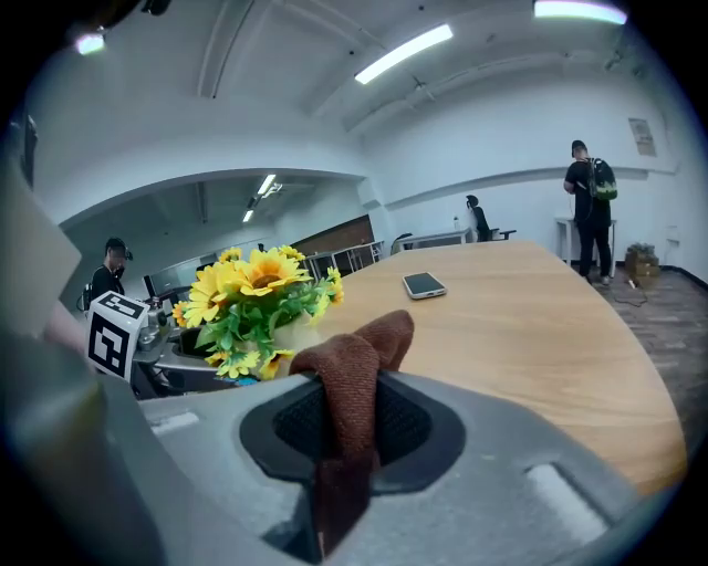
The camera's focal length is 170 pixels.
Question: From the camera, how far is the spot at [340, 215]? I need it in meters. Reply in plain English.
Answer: The camera is separated from the spot at [340, 215] by 4.218 meters.

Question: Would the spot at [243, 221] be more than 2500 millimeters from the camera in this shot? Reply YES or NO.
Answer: YES

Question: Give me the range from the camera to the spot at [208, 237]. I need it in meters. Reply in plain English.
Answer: From the viewpoint of this photo, the spot at [208, 237] is 4.640 meters away.

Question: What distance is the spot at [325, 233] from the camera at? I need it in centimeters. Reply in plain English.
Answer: The spot at [325, 233] sits 484.1 centimeters from the camera.

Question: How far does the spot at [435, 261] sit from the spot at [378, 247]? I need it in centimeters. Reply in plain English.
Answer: A string stretched from the spot at [378, 247] to the spot at [435, 261] would measure 310.3 centimeters.

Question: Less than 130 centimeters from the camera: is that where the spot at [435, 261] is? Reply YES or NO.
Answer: YES

